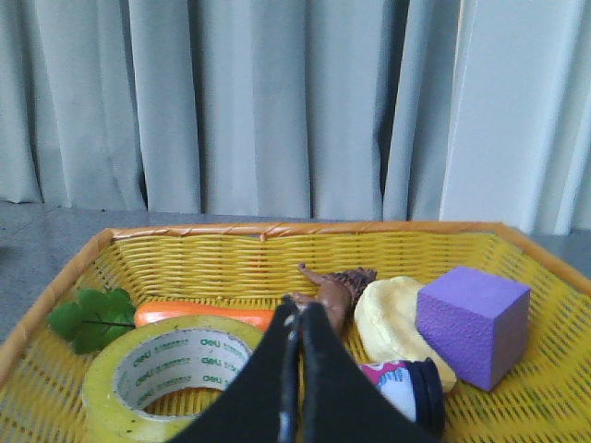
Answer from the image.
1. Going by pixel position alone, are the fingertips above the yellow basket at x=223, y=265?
no
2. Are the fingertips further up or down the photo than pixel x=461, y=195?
down
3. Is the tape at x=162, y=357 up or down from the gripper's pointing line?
down
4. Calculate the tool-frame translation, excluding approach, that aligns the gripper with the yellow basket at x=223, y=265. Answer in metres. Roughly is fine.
0.07 metres left and 0.13 metres down
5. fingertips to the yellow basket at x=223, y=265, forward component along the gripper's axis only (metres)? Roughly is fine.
about 0.29 metres
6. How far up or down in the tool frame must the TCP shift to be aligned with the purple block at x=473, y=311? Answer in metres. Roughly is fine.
0.10 metres down
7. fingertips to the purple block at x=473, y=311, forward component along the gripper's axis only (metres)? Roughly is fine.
about 0.16 metres
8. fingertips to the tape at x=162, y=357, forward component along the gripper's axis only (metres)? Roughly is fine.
about 0.16 metres
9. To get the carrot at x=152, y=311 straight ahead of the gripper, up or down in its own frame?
down
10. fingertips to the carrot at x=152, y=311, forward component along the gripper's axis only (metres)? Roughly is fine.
about 0.20 metres
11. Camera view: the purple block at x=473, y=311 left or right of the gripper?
right
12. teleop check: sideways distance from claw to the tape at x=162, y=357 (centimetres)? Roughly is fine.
9 centimetres left
